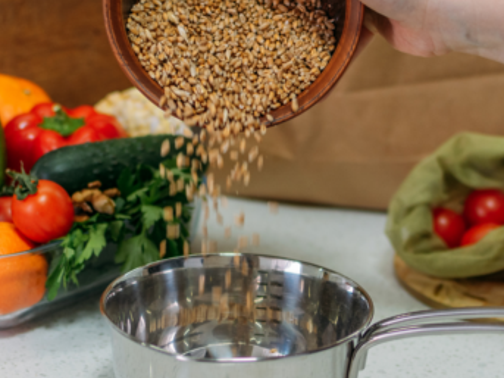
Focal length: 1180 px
The cucumber at (99, 161) — depth? Answer in inches. Roughly is fine. Say it as you would aloud.

Thirty-six inches.

If I'm looking through this camera, how far away is the green mesh produce bag at (484, 172)? Answer in inches. Roughly is fine. Say it as you would aloud.

Thirty-nine inches.

Who is nearer to the camera, the fresh parsley at (127, 227) or the spot at (375, 175)?

The fresh parsley at (127, 227).

What's the spatial distance between the green mesh produce bag at (484, 172) and the cucumber at (99, 161)? Answer in inches. Roughly is fine. Say it as you would aloud.

Thirteen inches.

Find the distance between the fresh parsley at (127, 227) and the spot at (500, 271). Answer in inches. Roughly is fine. Say it as you would aloud.

Twelve inches.

